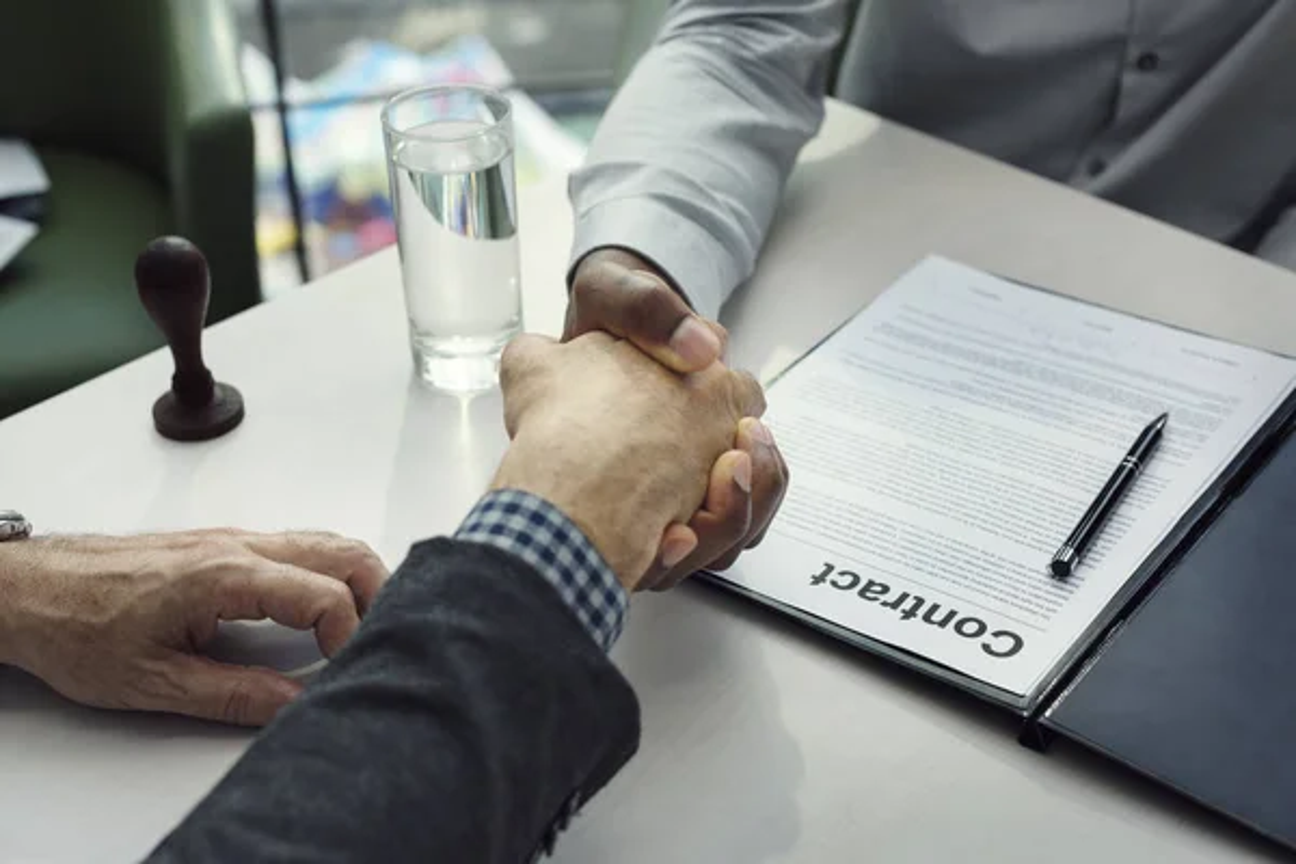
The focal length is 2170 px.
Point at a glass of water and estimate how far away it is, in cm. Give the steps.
Position in the image: (456, 230)
Endpoints: (446, 87), (467, 389)
Size in the image = sqrt((467 - 446)^2 + (389 - 87)^2) = 303 px
Physical size ≈ 13.5 cm
Depth = focal length * physical size / size in the image = 2170 * 13.5 / 303 = 96.7 cm
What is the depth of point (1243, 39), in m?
1.20
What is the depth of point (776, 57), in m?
1.15
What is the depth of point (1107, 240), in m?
1.09
